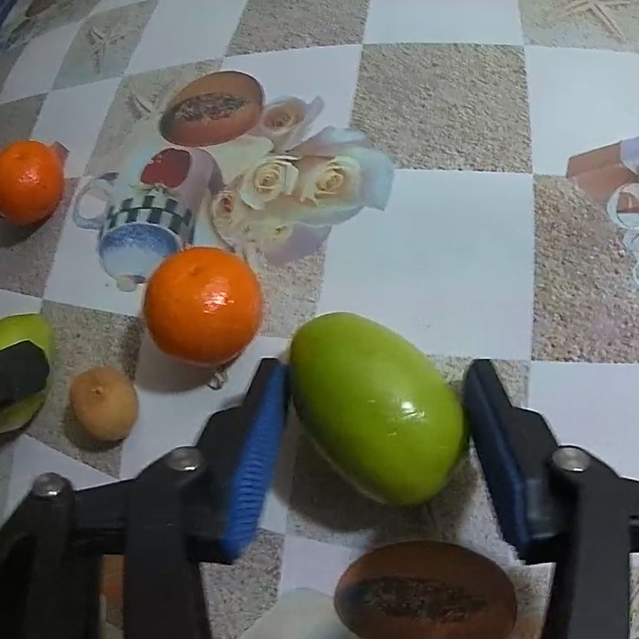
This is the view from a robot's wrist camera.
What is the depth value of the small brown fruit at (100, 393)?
12.8 centimetres.

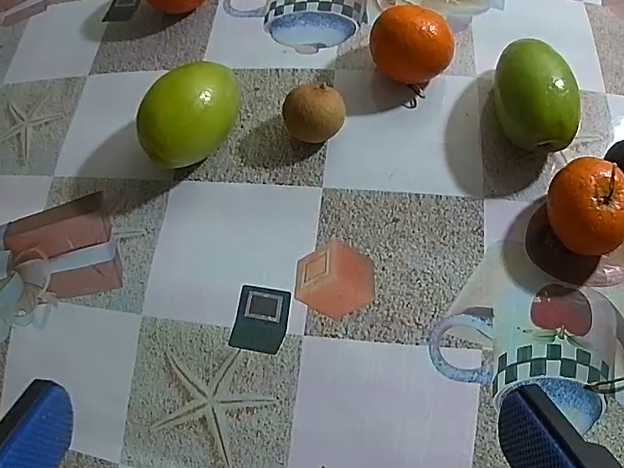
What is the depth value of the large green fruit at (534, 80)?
17.4 centimetres.

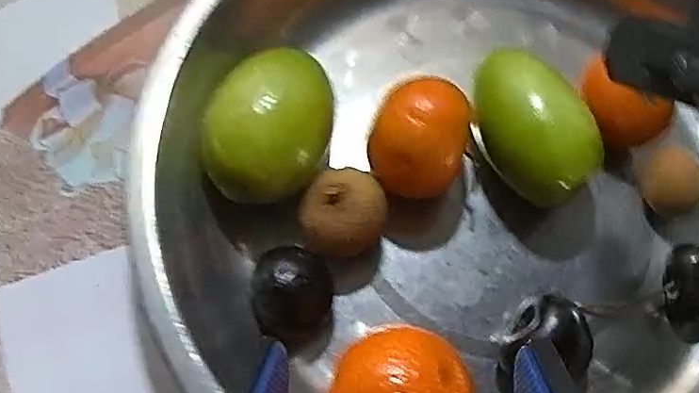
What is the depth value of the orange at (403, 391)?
13.6 centimetres.

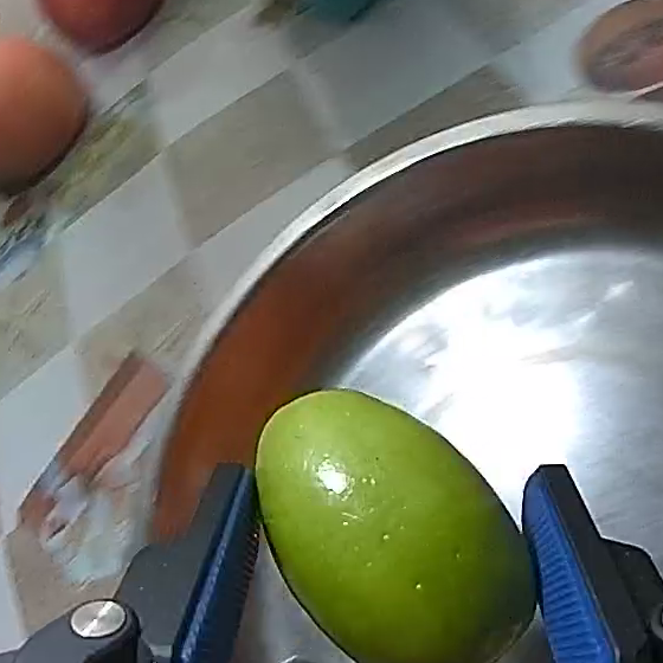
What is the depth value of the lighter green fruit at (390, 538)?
9.8 centimetres.

